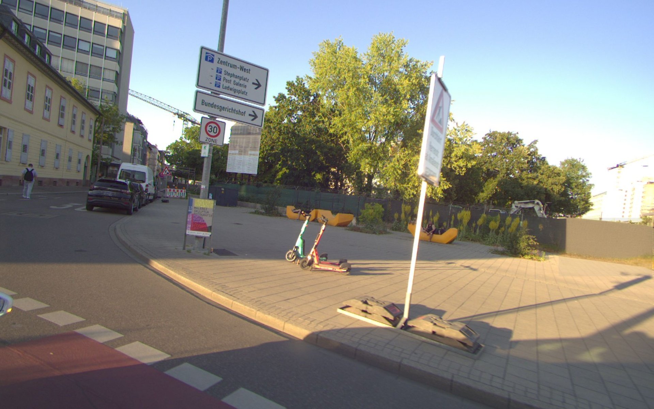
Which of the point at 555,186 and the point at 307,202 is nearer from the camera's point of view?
the point at 307,202

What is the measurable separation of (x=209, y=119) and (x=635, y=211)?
165 ft

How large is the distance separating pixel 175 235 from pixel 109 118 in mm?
44303

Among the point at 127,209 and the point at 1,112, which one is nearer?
the point at 127,209

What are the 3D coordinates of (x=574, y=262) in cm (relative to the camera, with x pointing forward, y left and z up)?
(1750, -1281, -243)

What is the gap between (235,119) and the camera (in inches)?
333

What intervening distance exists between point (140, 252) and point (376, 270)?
5568mm

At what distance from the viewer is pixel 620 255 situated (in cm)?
1931

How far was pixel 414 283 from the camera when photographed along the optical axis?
25.0ft

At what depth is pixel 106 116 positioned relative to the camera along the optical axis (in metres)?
44.9

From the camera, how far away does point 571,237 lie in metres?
22.2

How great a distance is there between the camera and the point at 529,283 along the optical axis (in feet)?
33.5

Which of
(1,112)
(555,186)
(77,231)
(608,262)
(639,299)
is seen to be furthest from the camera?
(555,186)

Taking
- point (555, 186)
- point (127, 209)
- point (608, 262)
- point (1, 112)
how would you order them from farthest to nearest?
point (555, 186)
point (1, 112)
point (608, 262)
point (127, 209)

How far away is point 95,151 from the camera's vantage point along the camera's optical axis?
43574 mm

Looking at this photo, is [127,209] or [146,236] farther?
[127,209]

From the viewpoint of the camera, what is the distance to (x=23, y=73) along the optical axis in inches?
902

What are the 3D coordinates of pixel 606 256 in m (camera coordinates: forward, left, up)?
(19.65, -16.23, -2.42)

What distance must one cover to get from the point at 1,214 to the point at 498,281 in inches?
580

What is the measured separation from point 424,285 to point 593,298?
4982 mm

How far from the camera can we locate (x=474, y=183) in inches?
2300

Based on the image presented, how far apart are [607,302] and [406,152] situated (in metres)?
32.1

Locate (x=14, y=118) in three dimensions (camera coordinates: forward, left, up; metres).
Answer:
(22.24, 20.81, 6.08)
